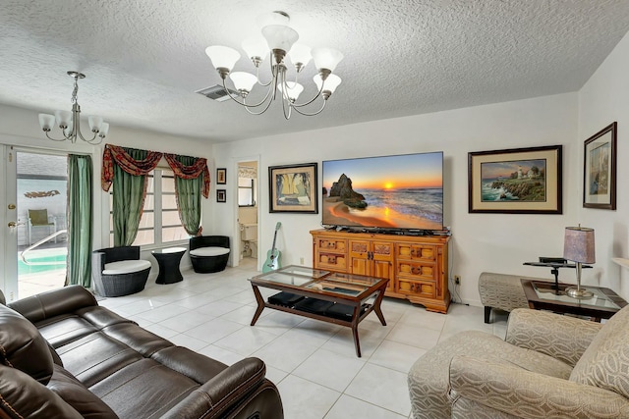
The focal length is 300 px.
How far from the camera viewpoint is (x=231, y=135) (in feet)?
16.9

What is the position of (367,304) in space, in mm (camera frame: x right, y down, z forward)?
(516, 936, 2910)

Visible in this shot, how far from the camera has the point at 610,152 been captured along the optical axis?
7.22ft

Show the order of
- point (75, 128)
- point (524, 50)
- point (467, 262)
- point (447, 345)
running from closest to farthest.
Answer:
1. point (447, 345)
2. point (524, 50)
3. point (75, 128)
4. point (467, 262)

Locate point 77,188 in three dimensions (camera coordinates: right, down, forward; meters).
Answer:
(-3.27, -0.28, 4.08)

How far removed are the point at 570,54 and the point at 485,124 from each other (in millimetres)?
1237

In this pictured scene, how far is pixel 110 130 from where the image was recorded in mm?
4391

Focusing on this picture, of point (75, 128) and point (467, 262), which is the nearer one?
point (75, 128)

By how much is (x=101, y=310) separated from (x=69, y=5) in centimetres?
202

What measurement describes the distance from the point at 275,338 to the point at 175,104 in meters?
2.80

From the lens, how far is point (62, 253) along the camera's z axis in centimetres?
405

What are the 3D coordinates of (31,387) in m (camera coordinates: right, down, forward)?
(-0.74, 0.46, 0.77)

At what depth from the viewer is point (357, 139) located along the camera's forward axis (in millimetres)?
4352

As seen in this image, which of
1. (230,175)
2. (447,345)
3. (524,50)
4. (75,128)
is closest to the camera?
(447,345)

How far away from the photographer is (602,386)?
107cm

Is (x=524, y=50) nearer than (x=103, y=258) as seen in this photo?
Yes

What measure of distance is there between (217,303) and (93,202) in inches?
92.8

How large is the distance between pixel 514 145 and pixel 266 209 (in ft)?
12.3

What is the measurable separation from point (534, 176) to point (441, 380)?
2.79 metres

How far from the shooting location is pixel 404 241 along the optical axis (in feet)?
11.6

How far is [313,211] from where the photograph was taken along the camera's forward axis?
4785mm

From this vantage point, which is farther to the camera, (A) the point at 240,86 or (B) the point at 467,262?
(B) the point at 467,262

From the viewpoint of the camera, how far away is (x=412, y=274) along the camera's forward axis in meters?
3.54
